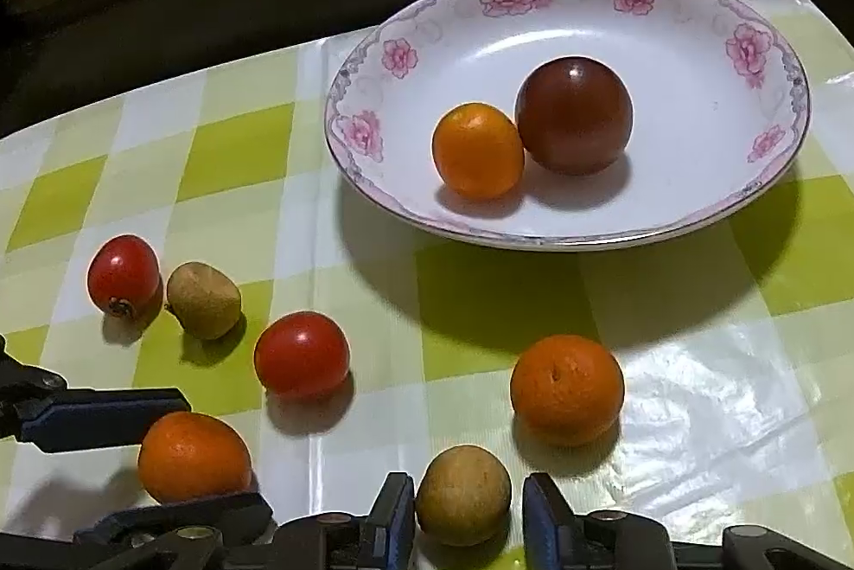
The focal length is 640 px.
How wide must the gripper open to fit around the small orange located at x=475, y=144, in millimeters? Something like 30 mm.
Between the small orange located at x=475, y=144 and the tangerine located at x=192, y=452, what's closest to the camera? The tangerine is in front.
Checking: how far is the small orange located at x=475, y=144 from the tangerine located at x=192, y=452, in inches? 5 in or so.
